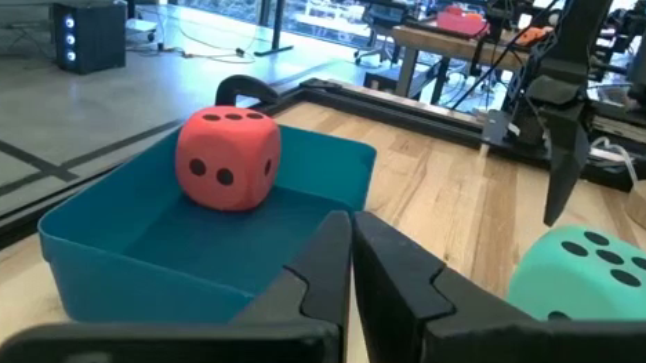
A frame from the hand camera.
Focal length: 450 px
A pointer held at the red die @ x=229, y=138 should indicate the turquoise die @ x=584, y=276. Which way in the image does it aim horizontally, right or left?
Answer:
right
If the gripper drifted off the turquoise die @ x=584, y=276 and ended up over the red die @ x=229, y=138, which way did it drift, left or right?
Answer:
left
